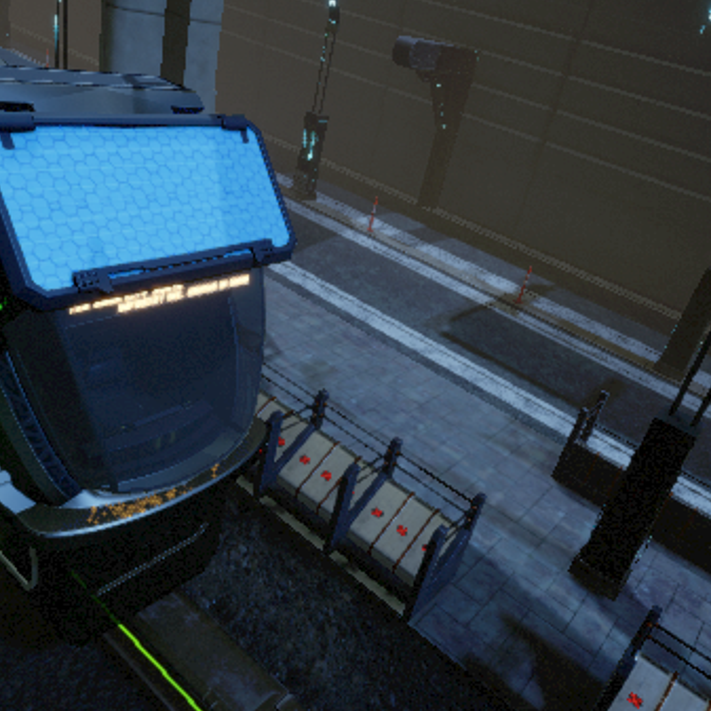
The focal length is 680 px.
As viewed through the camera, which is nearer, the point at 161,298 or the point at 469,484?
the point at 161,298

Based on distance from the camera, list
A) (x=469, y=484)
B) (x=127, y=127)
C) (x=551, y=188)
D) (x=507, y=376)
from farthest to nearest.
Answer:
(x=551, y=188), (x=507, y=376), (x=469, y=484), (x=127, y=127)

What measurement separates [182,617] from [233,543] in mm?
1368

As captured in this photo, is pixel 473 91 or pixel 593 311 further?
pixel 473 91

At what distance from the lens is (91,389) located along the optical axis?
6537 millimetres

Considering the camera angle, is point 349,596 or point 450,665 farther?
point 349,596

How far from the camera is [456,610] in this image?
7701mm

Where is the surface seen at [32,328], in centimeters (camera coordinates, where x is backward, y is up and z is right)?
(-649, 26, -306)

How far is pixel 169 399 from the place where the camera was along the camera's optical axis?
24.8 ft

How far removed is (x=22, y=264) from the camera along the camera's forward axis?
4.40m

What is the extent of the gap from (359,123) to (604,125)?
8.80 meters

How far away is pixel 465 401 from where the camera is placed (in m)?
11.8

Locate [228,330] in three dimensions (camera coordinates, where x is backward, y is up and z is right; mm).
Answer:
(-6844, 256, -1267)

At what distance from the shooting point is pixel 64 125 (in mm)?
4820

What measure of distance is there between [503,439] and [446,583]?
3.60 metres

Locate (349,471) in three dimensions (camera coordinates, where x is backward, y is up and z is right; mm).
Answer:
(-7444, -1276, -58)

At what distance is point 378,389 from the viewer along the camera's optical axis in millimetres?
11555

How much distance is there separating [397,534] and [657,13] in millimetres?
16150

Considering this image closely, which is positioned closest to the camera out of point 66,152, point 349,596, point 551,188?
point 66,152

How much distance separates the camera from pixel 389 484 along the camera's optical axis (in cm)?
824

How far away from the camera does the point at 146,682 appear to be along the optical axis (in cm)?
717

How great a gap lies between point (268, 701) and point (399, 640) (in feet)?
5.10

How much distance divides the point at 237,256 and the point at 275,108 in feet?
73.3
